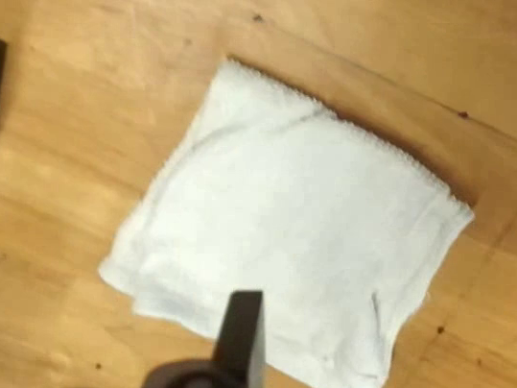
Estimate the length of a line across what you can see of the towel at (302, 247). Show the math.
Physical span ~ 20.2 cm
Opposite edges: (160, 171), (416, 308)
Apparent span = sqrt((416 - 160)**2 + (308 - 171)**2) = 290 px
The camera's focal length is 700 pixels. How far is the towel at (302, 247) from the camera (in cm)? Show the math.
Distance from the camera = focal length * physical span / apparent span = 700 * 20.2 / 290 = 48.8 cm
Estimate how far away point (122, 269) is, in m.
0.499
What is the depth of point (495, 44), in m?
0.433
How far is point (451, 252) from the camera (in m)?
0.498
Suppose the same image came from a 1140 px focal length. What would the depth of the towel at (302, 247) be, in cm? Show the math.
Distance from the camera = focal length * physical span / apparent span = 1140 * 20.2 / 290 = 79.4 cm
